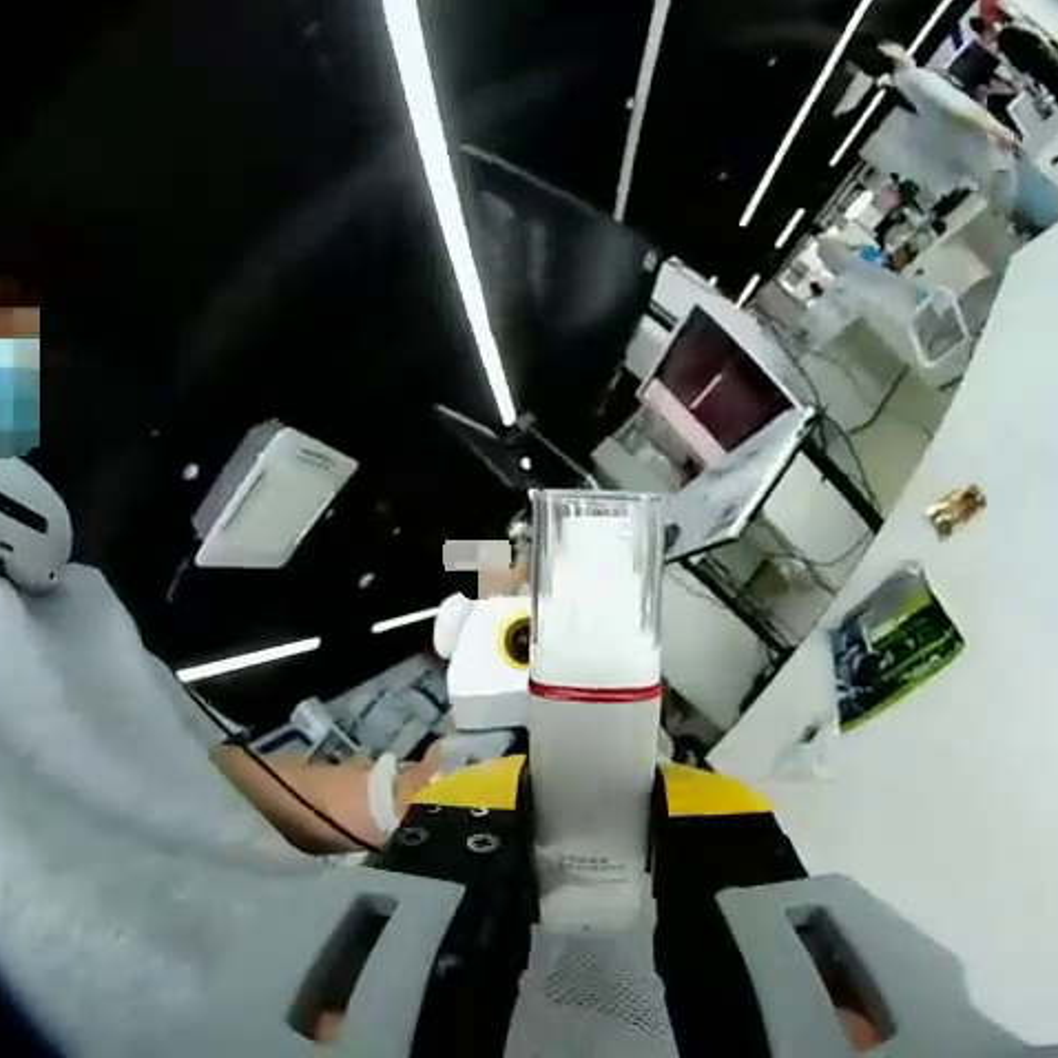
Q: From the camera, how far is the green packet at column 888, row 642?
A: 32.1 centimetres.
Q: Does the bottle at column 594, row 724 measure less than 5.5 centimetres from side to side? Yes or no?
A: Yes.
